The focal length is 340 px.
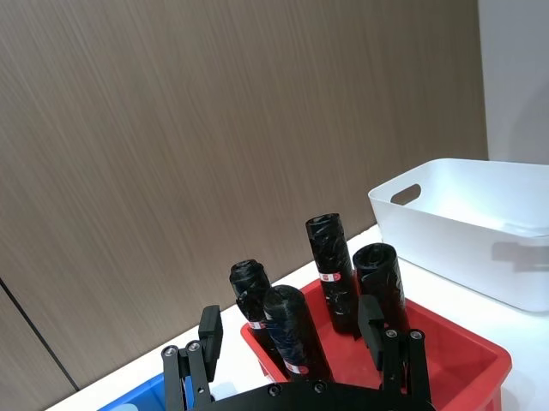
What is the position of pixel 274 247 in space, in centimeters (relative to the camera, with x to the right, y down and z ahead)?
(-0.2, 8.7, 62.9)

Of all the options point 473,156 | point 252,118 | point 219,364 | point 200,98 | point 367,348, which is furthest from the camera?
point 473,156

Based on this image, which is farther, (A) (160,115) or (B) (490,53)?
(B) (490,53)

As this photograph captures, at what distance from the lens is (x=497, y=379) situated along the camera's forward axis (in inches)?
10.83

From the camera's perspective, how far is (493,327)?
0.400 m

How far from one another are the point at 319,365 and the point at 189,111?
15.51 inches

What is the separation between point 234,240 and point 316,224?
0.209 meters

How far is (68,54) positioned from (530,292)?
63.8 centimetres

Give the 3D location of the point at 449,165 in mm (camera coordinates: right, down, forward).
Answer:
(329, -67, 639)

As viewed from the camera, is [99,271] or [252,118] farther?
[252,118]

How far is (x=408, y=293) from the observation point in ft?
1.653

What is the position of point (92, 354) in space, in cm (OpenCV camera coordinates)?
(-28.4, 23.7, 51.6)

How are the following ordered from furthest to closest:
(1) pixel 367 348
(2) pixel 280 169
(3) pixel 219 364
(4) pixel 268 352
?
(2) pixel 280 169 → (3) pixel 219 364 → (1) pixel 367 348 → (4) pixel 268 352

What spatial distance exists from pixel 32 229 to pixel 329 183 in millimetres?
486

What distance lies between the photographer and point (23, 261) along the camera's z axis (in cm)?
45.5

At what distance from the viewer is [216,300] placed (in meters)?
0.595

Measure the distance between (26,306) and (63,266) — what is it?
72 millimetres

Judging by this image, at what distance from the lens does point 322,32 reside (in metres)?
0.591

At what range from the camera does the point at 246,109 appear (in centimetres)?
55.6

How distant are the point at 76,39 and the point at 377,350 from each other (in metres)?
0.503

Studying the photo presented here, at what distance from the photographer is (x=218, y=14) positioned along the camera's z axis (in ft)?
1.669

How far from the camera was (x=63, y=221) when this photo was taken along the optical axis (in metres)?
0.467

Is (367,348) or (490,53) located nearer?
(367,348)
